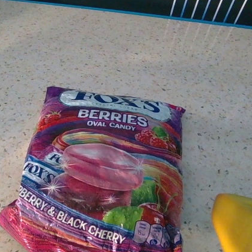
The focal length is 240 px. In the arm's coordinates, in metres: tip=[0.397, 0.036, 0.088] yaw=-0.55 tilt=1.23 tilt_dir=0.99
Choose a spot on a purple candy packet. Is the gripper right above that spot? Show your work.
Purple candy packet: at (109, 177)
Going straight down, the gripper lands at: (90, 244)
Error right in the image ≈ 0.011 m
Error up in the image ≈ 0.034 m
Image right, in the arm's axes = (cos(yaw), sin(yaw)) = (cos(-0.55), sin(-0.55)) = (0.853, -0.523)
Image up, in the arm's axes = (-sin(yaw), cos(yaw)) = (0.523, 0.853)
Move = error right × image right + error up × image up = 0.011 × (0.853, -0.523) + 0.034 × (0.523, 0.853) = (0.027, 0.023) m
New position = tip + move = (0.397, 0.036) + (0.027, 0.023) = (0.424, 0.059) m
Length of the move = √(0.027² + 0.023²) = 0.035 m
Lined up (within 0.02 m)? 0.035 ≥ 0.02, so no
